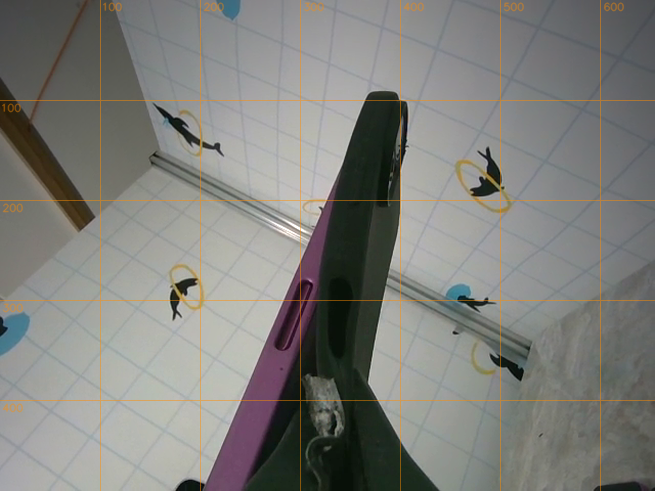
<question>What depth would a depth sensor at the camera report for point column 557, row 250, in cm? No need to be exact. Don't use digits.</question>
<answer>Sixty-one centimetres</answer>
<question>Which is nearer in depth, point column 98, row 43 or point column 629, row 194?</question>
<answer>Point column 629, row 194</answer>
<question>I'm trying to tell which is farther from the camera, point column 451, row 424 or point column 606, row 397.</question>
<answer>Point column 451, row 424</answer>
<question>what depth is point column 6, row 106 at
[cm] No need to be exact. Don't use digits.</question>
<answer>One hundred fifty-three centimetres</answer>
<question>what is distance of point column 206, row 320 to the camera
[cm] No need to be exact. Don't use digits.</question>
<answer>Eighty centimetres</answer>
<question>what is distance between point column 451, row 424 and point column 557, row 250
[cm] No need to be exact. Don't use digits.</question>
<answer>Thirty-seven centimetres</answer>
